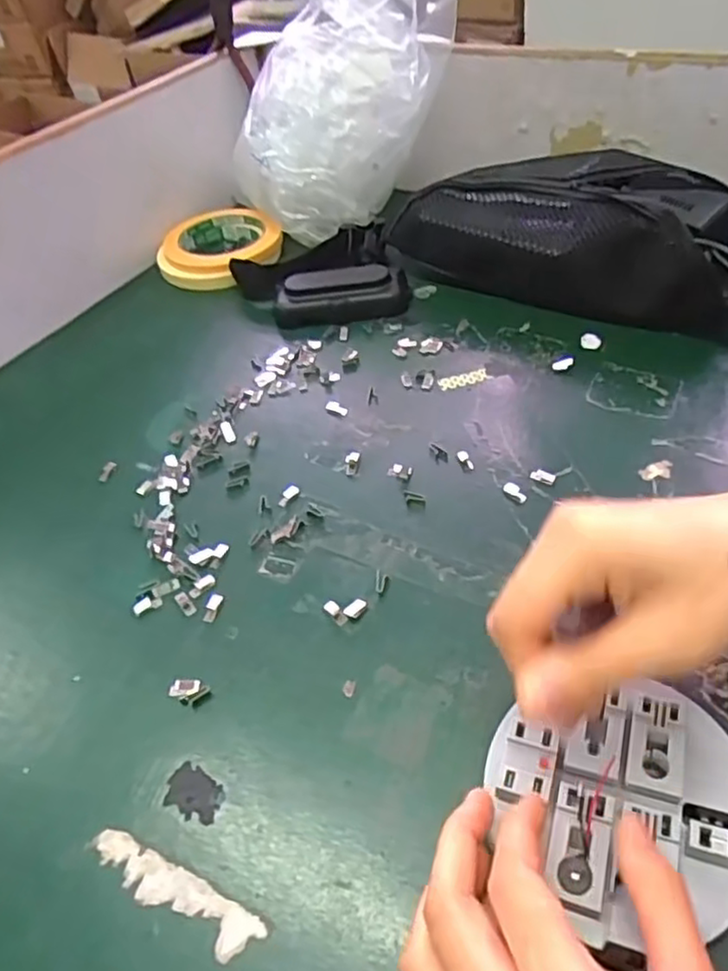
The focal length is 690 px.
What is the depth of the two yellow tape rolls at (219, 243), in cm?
63.2
